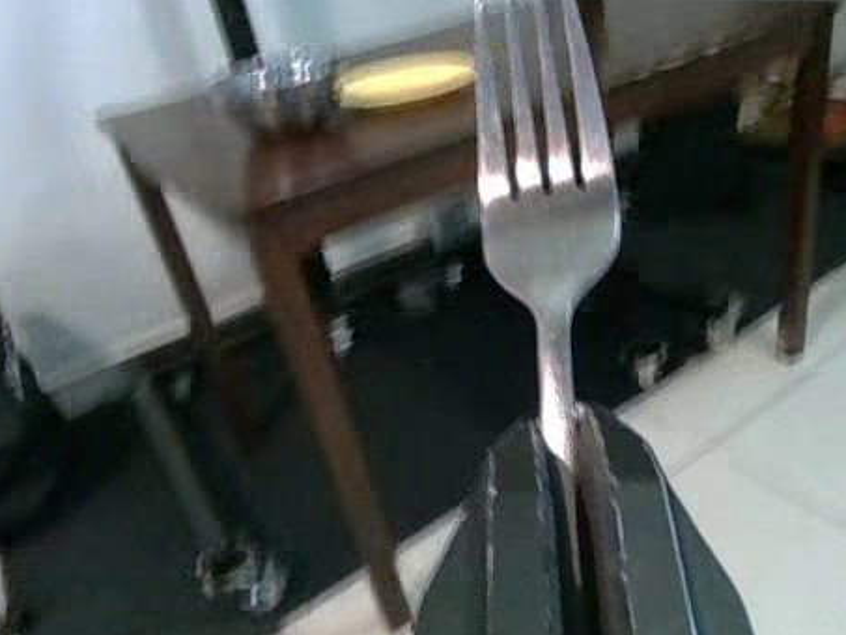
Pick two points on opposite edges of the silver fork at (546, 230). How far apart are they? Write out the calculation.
Actual size ≈ 2.3 cm
Endpoints: (482, 236), (619, 225)
Size in the image = sqrt((619 - 482)^2 + (236 - 225)^2) = 137 px
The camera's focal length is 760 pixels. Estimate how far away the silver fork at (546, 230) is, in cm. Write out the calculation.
Distance from the camera = focal length * actual size / size in the image = 760 * 2.3 / 137 = 12.8 cm
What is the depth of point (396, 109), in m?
0.870
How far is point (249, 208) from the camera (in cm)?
68.1
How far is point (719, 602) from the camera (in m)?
0.073
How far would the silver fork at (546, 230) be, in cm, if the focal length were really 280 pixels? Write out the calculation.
Distance from the camera = focal length * actual size / size in the image = 280 * 2.3 / 137 = 4.7 cm
